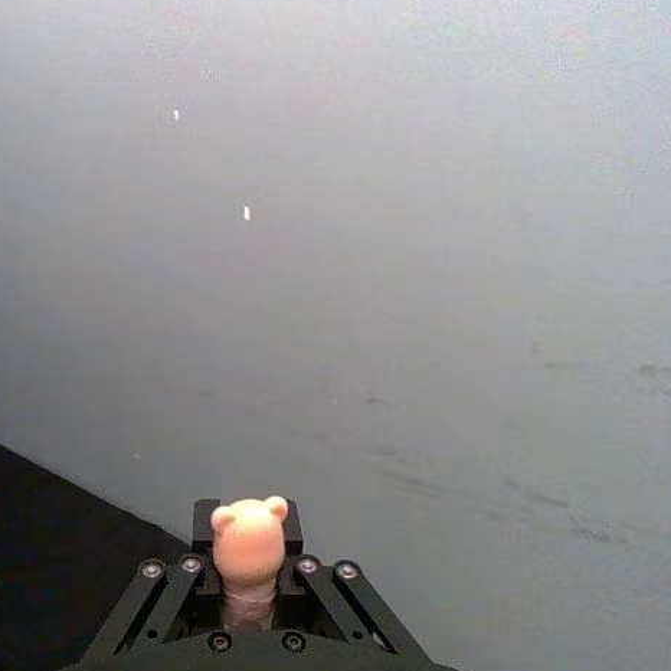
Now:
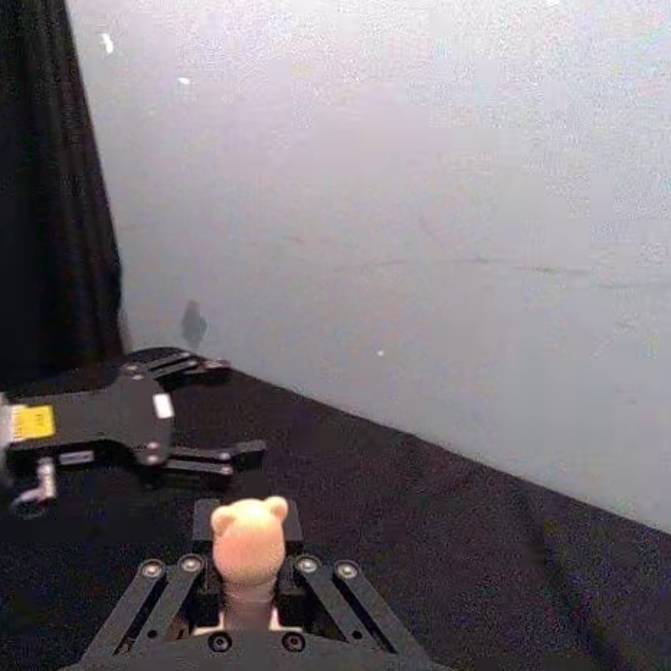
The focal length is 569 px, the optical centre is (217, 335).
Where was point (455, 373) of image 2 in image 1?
[191, 481]
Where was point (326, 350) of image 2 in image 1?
[94, 447]
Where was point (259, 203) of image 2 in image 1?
[39, 310]
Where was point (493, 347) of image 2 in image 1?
[216, 464]
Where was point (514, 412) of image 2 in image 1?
hidden
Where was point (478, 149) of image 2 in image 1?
[203, 309]
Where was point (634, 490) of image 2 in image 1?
hidden
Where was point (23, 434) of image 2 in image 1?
out of view
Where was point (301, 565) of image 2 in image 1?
on the gripper
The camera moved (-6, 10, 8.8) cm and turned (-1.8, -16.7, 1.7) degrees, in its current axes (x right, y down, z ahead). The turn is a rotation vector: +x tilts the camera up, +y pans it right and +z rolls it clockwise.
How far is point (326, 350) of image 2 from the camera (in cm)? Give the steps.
Same point in image 1: (94, 447)
Lens distortion: small
Corrected for the turn = (94, 447) rotated by (1.8, 16.7, -1.7) degrees = (265, 428)
Parallax in y = 428 - 350 = 78 px
Pixels from centre = 428 - 335 = 93 px
Depth = (focal length * move down - pixels from centre * move ahead) / parallax = (569 * 10 - 93 * 8.8) / 78 = (5690 - 818.4) / 78 = 4871.6 / 78 = 62.5 cm
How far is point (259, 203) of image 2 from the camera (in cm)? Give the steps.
Same point in image 1: (39, 310)
Lens distortion: small
Corrected for the turn = (39, 310) rotated by (1.8, 16.7, -1.7) degrees = (209, 296)
Parallax in y = 296 - 203 = 93 px
Pixels from centre = 296 - 335 = -39 px
Depth = (focal length * move down - pixels from centre * move ahead) / parallax = (569 * 10 - (-39) * 8.8) / 93 = (5690 - (-343.2)) / 93 = 6033.2 / 93 = 64.9 cm
